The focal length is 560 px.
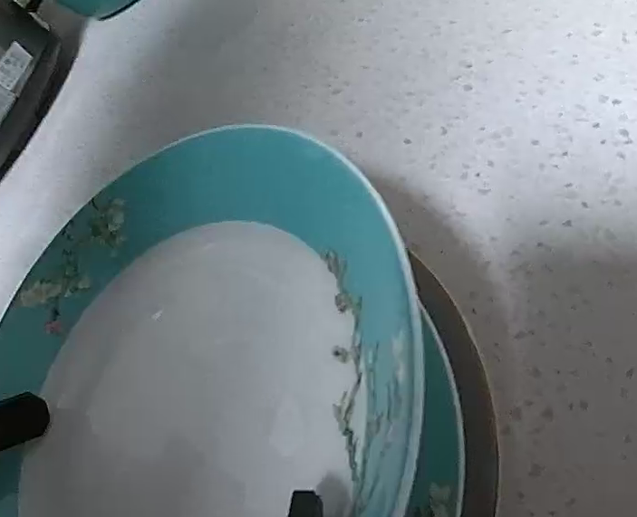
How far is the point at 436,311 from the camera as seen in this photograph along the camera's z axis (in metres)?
0.178

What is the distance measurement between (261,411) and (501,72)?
15.9cm

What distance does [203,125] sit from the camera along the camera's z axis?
30.9 cm

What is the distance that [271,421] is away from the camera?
0.146m

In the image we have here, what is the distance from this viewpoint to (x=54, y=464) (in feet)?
0.625

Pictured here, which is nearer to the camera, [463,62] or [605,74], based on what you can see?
[605,74]

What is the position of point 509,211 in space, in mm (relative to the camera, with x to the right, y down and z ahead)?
(63, -17, 179)

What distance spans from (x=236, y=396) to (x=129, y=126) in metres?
0.264

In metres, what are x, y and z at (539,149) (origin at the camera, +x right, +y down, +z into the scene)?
(0.077, -0.041, 0.184)

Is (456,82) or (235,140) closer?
(235,140)

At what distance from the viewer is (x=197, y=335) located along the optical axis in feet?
0.586

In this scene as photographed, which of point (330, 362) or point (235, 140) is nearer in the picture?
point (330, 362)

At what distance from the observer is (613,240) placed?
0.157m

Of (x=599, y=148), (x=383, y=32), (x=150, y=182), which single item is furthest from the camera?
(x=383, y=32)

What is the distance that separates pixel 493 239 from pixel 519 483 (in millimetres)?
79

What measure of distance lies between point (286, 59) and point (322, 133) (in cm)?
7.5

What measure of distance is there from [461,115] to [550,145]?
39 millimetres

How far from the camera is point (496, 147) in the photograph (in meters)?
0.194

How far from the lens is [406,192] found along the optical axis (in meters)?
0.204

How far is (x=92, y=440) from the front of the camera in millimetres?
186

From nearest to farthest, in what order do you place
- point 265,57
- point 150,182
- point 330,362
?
1. point 330,362
2. point 150,182
3. point 265,57

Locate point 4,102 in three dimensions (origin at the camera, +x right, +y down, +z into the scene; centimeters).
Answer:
(-28.7, -15.7, 44.5)
